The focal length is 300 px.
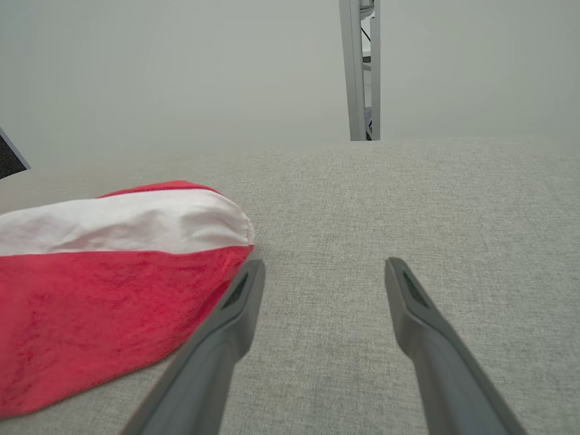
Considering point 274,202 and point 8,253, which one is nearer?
point 8,253

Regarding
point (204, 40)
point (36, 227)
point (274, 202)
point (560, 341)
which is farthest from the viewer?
point (204, 40)

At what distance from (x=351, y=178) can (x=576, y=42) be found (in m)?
0.52

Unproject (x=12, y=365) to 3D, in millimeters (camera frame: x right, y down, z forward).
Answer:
(-139, 74, 151)

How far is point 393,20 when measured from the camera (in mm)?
529

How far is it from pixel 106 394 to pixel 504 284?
0.740 feet

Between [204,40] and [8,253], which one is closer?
[8,253]

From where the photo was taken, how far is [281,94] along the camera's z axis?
2.124 ft

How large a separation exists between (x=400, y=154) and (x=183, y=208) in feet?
0.82

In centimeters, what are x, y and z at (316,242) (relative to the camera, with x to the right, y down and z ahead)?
(1.9, 1.8, 21.4)

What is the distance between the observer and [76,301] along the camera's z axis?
0.529ft

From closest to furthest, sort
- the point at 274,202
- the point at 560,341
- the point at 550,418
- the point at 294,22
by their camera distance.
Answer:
the point at 550,418 < the point at 560,341 < the point at 274,202 < the point at 294,22

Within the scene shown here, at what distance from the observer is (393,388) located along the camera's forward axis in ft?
0.41

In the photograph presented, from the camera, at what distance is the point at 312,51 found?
589 mm

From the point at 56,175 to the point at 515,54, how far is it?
0.77 metres

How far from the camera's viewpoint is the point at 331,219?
23.4 centimetres

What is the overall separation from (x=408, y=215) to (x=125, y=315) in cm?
19.4

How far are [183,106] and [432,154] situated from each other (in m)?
0.59

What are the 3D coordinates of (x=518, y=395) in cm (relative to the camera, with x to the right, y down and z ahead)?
(9.9, 7.8, 11.2)

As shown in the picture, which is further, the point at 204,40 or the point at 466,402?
the point at 204,40

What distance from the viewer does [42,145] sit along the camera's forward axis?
0.88m

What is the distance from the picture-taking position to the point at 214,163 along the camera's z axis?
38.0 cm

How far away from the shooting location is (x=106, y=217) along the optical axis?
16.4 centimetres
